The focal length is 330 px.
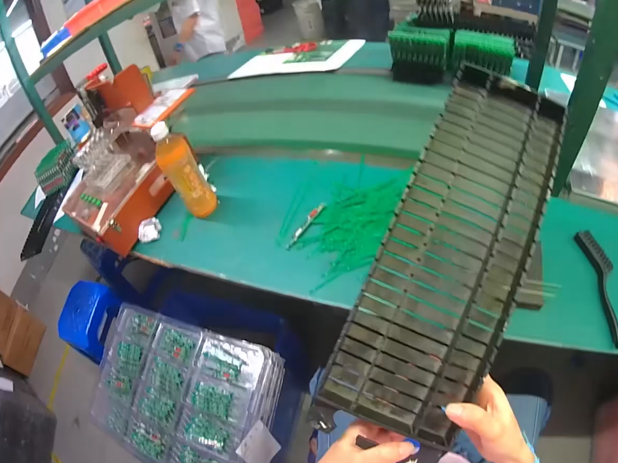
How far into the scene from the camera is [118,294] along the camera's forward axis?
1.218 metres

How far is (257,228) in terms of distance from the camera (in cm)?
60.6

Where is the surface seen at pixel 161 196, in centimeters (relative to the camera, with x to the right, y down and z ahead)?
(-34.9, -8.6, 70.6)

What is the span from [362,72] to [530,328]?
860mm

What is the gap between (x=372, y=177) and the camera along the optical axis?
619mm

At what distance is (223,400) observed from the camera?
2.192 ft

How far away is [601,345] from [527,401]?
0.257 metres

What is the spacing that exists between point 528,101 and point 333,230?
0.369m

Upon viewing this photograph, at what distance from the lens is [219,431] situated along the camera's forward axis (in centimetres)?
62.3

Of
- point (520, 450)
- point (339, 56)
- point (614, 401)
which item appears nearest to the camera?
point (520, 450)

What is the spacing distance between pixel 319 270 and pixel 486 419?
0.349 m

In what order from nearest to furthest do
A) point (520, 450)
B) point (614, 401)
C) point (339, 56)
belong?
point (520, 450) → point (614, 401) → point (339, 56)

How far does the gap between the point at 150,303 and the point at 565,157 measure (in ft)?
4.269

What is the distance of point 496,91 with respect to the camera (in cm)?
32.8

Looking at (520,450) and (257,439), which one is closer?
(520,450)

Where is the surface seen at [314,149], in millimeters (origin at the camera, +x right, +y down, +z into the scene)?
(8, -181, 710)

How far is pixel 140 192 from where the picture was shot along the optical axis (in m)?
0.656

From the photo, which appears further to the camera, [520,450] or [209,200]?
[209,200]

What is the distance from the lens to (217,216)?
25.67 inches

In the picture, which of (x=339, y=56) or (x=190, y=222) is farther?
(x=339, y=56)

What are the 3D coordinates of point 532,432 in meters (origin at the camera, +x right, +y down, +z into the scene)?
(0.427, 0.404, 0.440)

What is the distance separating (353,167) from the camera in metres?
0.649

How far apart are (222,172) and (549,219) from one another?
0.678 metres
